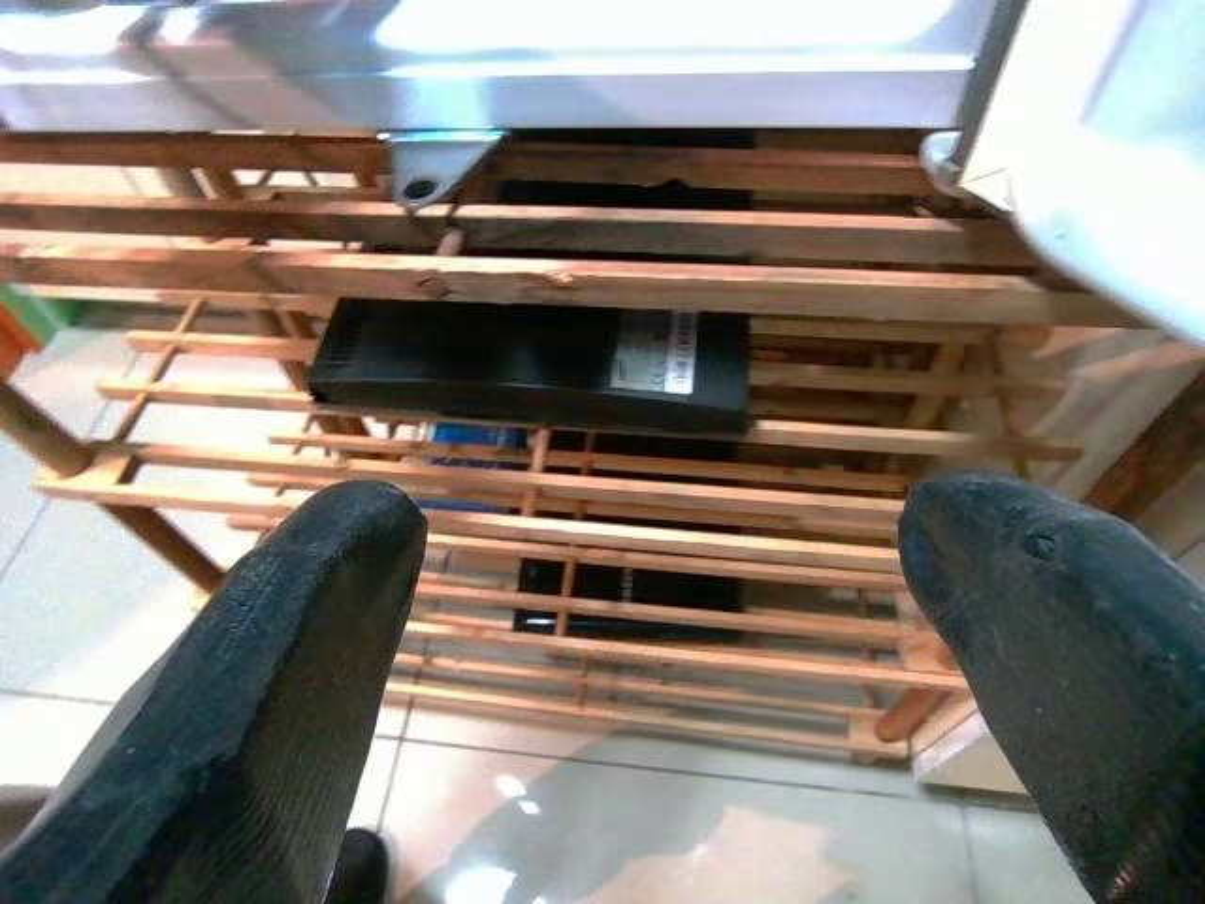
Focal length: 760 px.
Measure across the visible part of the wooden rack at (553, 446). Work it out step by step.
Actual span: about 60.2 cm
Opposite edges: (27, 446), (1076, 446)
Apparent span = 1076 - 27 = 1049 px
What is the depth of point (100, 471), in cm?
49.6
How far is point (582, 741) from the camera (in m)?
0.796
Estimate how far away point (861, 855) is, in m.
0.723
